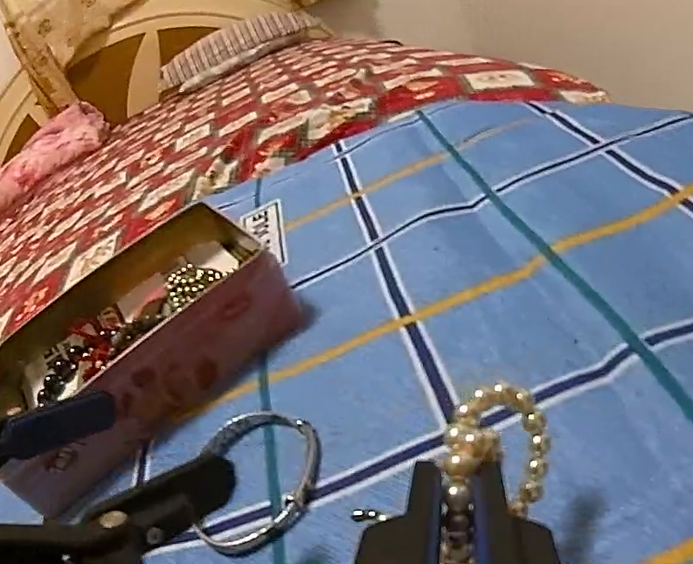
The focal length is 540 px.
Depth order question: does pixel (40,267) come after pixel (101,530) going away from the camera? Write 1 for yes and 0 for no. 1
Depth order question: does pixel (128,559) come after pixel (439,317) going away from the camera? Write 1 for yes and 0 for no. 0
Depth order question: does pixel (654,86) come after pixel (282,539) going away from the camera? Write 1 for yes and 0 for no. 1
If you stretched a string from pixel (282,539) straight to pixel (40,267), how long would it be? About 68.3 cm, straight-line.
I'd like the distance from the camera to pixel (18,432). Pixel (18,432) sits about 17.7 cm away.
